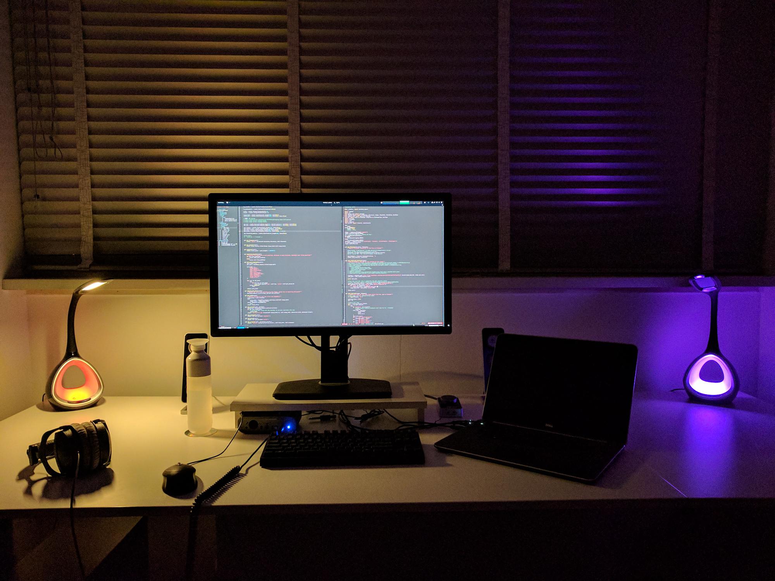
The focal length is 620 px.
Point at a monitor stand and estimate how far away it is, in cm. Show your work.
Position in the image: (334, 379)
Endpoints: (278, 384), (388, 381)
Size in pixels = √((388 − 278)² + (384 − 381)²) = 110 px
True size ≈ 27.9 cm
Depth = focal length × true size ÷ size in pixels = 620 × 27.9 ÷ 110 = 157.3 cm
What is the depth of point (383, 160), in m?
1.876
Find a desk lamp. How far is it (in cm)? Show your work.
Position in the image: (80, 363)
Endpoints: (70, 408), (84, 282)
Size in pixels = √((84 − 70)² + (408 − 282)²) = 127 px
True size ≈ 33.9 cm
Depth = focal length × true size ÷ size in pixels = 620 × 33.9 ÷ 127 = 165.5 cm
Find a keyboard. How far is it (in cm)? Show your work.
Position in the image: (341, 448)
Endpoints: (261, 453), (421, 445)
Size in pixels = √((421 − 261)² + (453 − 445)²) = 160 px
True size ≈ 33.6 cm
Depth = focal length × true size ÷ size in pixels = 620 × 33.6 ÷ 160 = 130.2 cm
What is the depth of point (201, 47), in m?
1.827
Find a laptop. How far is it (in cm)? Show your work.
Position in the image: (552, 406)
Endpoints: (436, 447), (634, 375)
Size in pixels = √((634 − 436)² + (447 − 375)²) = 211 px
True size ≈ 48.3 cm
Depth = focal length × true size ÷ size in pixels = 620 × 48.3 ÷ 211 = 141.9 cm
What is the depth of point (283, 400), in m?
1.487
